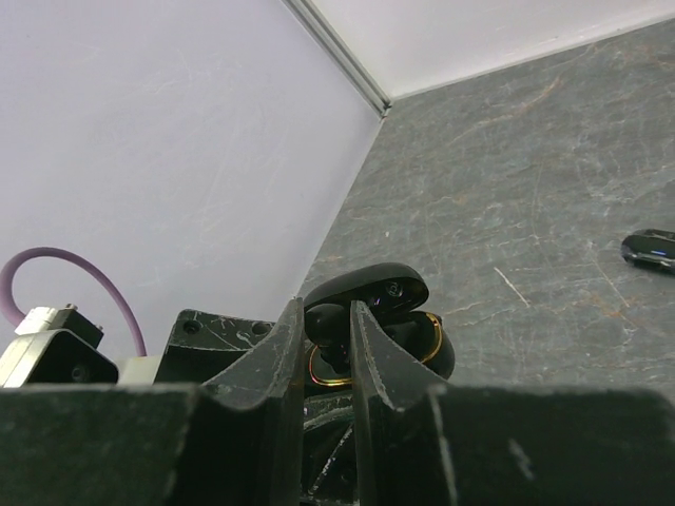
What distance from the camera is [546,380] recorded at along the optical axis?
0.388 metres

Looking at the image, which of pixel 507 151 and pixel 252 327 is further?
pixel 507 151

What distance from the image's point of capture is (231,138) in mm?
716

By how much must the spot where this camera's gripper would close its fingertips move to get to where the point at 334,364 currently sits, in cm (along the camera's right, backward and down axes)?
(0.2, -1.8, 2.4)

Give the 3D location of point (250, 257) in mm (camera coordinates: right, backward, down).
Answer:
(-155, -754, 7)

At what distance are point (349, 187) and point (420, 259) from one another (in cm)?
29.0

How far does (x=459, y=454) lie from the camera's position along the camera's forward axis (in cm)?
3.2

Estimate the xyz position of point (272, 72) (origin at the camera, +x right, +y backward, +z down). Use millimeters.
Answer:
(-116, -759, -336)

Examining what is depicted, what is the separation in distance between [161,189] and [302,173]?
272 millimetres

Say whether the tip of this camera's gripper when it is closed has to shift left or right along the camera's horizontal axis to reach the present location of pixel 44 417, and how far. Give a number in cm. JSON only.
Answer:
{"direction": "left", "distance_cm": 2.1}

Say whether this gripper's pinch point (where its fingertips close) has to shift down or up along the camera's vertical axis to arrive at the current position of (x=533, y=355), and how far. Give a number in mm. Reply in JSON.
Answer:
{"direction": "down", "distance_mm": 81}

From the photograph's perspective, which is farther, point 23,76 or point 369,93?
point 369,93

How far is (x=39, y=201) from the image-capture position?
0.548 m

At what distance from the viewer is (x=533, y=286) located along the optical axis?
17.59 inches

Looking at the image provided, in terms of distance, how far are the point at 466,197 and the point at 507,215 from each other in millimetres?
78

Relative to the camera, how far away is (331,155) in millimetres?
858

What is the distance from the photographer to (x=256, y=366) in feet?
0.292

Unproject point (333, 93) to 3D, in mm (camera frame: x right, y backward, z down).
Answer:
(-4, -852, -333)

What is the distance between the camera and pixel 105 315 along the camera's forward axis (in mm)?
608

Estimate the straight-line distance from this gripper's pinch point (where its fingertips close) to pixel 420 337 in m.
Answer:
0.034

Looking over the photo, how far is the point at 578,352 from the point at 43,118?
0.695 meters

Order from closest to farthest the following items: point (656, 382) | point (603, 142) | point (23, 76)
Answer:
point (656, 382) → point (603, 142) → point (23, 76)

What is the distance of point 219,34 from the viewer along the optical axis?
0.691 metres

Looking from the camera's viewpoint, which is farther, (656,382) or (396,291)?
(656,382)

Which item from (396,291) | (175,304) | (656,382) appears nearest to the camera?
(396,291)

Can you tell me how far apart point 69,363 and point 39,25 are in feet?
1.889
